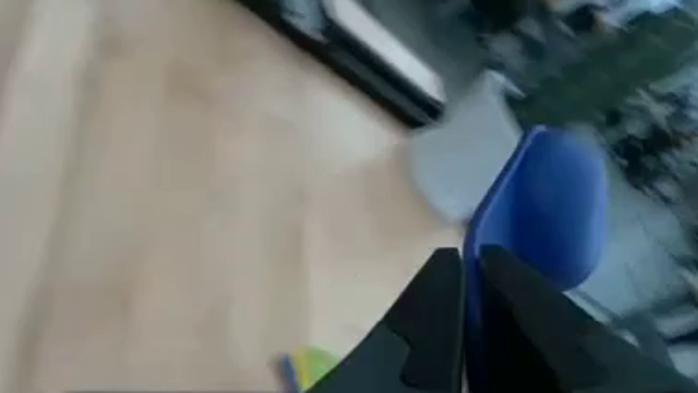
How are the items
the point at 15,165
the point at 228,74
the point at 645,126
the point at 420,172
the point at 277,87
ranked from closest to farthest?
1. the point at 15,165
2. the point at 228,74
3. the point at 277,87
4. the point at 420,172
5. the point at 645,126

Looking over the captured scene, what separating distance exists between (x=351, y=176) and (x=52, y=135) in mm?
289

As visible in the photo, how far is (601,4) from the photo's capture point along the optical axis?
11.110 ft

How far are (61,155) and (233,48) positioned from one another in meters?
0.219

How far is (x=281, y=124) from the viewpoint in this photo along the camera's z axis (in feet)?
1.763

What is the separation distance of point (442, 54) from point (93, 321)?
353.2 cm

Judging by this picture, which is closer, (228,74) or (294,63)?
(228,74)

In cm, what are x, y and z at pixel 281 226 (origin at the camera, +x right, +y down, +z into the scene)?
(-5.1, 2.2, 47.4)

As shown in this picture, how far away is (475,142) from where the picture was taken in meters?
0.637

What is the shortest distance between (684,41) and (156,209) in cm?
52.2

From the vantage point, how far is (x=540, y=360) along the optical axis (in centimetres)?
6.4

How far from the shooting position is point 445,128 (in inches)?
26.25

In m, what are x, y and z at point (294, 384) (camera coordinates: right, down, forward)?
(-0.029, 0.103, 0.339)

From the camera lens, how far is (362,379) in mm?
62

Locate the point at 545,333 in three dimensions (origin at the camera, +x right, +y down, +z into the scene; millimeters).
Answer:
(24, 16, 71)

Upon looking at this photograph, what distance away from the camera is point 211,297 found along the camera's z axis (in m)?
0.391

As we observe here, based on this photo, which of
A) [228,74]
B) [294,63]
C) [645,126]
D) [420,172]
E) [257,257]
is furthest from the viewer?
[645,126]

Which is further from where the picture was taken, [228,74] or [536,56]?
[536,56]

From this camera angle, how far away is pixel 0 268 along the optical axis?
30.3cm

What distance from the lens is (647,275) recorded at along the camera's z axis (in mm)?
4930

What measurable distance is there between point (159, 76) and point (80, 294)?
185 millimetres

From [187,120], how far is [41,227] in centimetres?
14.8

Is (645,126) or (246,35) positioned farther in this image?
(645,126)
